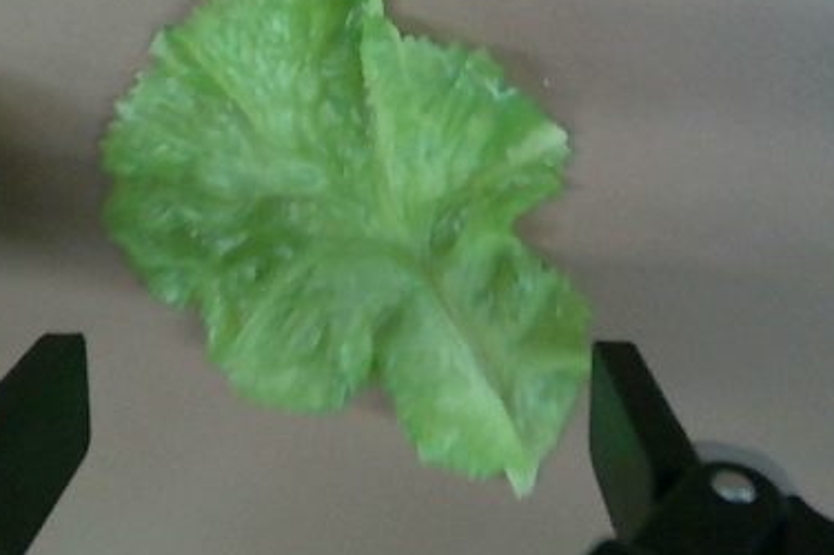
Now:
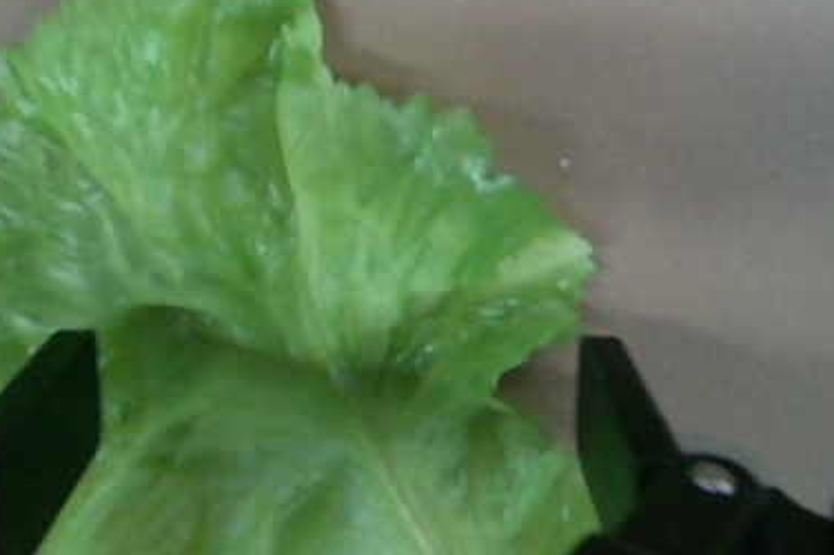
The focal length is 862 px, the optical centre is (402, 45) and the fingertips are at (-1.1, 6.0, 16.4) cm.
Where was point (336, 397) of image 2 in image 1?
[404, 247]
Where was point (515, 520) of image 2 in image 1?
[527, 320]
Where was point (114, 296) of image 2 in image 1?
[251, 191]
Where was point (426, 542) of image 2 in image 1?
[466, 345]
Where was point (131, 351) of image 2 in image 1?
[263, 228]
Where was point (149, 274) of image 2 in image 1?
[274, 174]
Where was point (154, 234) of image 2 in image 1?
[278, 146]
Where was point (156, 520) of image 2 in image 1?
[296, 332]
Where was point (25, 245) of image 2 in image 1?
[187, 161]
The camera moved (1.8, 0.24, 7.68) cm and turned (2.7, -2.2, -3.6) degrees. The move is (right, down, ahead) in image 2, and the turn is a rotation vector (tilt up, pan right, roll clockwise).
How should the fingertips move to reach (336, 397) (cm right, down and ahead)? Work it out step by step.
Match in image 1: (404, 247)
Lens distortion: small
With the camera's turn undone = (404, 247) rotated by (-2.7, 2.2, 3.6) degrees = (423, 291)
Shift in y = 291 - 397 = -106 px
Pixels from centre = 291 - 45 = 246 px
Depth = (focal length · move down - pixels from centre · move ahead) / shift = (862 · 0.24 - 246 · 7.68) / (-106) = (206.88 - 1889.28) / (-106) = -1682.4 / (-106) = 15.9 cm
Right of the camera = (x - centre x) · depth / focal length = (336 - 402) · 15.9 / 862 = -1.2 cm
Down from the camera = (y - centre y) · depth / focal length = (397 - 45) · 15.9 / 862 = 6.5 cm
Offset = (right, down, depth) - fingertips = (-1.2, 6.5, 15.9) - (-1.1, 6.0, 16.4) = (-0.1, 0.5, -0.5) cm
If I closed now, would that point be between the fingertips? yes
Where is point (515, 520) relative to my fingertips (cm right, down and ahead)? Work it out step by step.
Match in image 1: (527, 320)
Lens distortion: small
With the camera's turn undone = (527, 320) rotated by (-2.7, 2.2, 3.6) degrees = (544, 376)
Shift in y = 376 - 520 = -144 px
Pixels from centre = 376 - 45 = 331 px
Depth = (focal length · move down - pixels from centre · move ahead) / shift = (862 · 0.24 - 331 · 7.68) / (-144) = (206.88 - 2542.08) / (-144) = -2335.2 / (-144) = 16.2 cm
Right of the camera = (x - centre x) · depth / focal length = (515 - 402) · 16.2 / 862 = 2.1 cm
Down from the camera = (y - centre y) · depth / focal length = (520 - 45) · 16.2 / 862 = 8.9 cm
Offset = (right, down, depth) - fingertips = (2.1, 8.9, 16.2) - (-1.1, 6.0, 16.4) = (3.2, 2.9, -0.2) cm
If I closed now, would that point be between the fingertips? no
